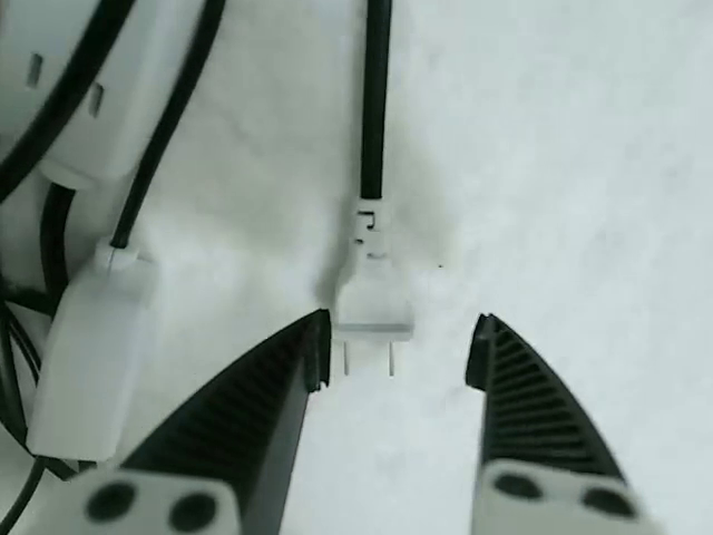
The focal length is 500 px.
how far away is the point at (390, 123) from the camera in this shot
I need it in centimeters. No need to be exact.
It's 12 cm away.

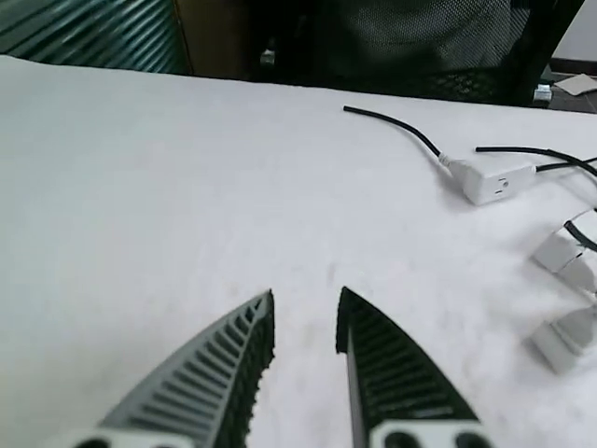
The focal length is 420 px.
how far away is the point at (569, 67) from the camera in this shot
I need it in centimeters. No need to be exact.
It's 159 cm away.

